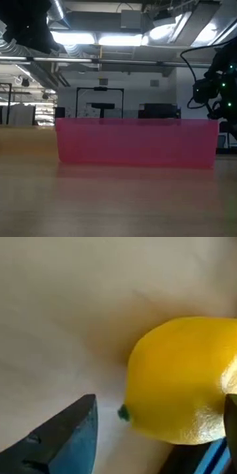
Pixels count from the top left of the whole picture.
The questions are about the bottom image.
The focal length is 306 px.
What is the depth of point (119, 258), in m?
0.120
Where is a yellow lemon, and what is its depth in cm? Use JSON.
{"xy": [200, 380], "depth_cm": 10.6}
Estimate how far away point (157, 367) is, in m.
0.110
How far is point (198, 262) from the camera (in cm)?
13.6
